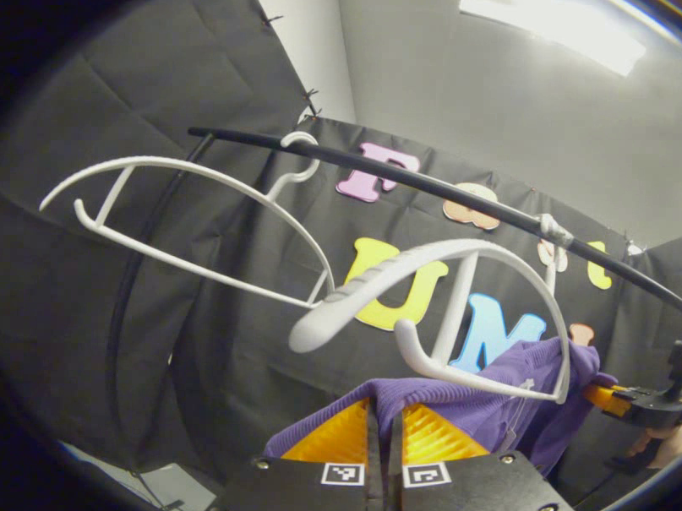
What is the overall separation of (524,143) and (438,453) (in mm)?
2886

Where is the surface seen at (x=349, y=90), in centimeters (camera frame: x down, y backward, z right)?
(-194.8, -232.7, 2.4)

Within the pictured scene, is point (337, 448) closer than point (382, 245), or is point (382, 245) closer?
point (337, 448)

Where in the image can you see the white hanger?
(460, 309)

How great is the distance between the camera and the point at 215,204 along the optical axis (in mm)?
883

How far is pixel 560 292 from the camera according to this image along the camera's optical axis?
76.3cm

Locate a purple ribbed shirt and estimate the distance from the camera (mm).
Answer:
[477, 403], 128 mm

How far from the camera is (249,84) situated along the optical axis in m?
0.848

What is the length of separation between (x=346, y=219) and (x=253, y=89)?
2.490ft

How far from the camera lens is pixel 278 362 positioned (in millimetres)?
736

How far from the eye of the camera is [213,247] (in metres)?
0.895

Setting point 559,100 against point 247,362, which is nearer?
point 247,362

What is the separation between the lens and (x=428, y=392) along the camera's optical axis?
0.399 ft

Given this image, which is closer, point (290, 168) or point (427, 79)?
point (290, 168)

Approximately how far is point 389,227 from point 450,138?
90.17 inches

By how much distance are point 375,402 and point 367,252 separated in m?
0.779

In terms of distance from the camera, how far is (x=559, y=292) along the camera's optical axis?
76.5 centimetres

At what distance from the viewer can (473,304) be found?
76.7cm

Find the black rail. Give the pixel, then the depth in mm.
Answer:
(428, 184), 238 mm

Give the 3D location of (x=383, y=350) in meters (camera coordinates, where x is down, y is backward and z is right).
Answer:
(0.312, -0.730, 0.117)
